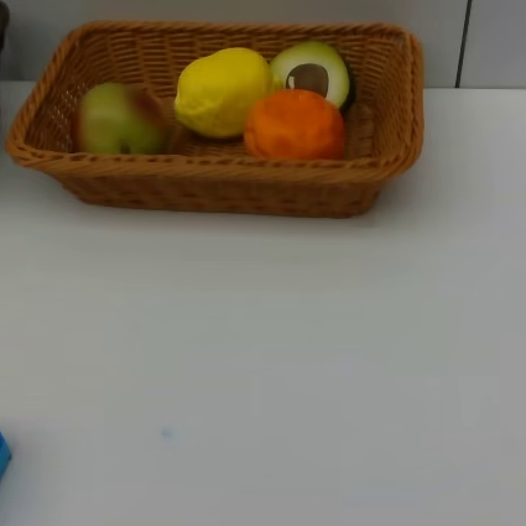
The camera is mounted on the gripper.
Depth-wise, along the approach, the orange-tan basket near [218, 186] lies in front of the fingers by 16.3 inches.
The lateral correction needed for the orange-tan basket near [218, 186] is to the left.
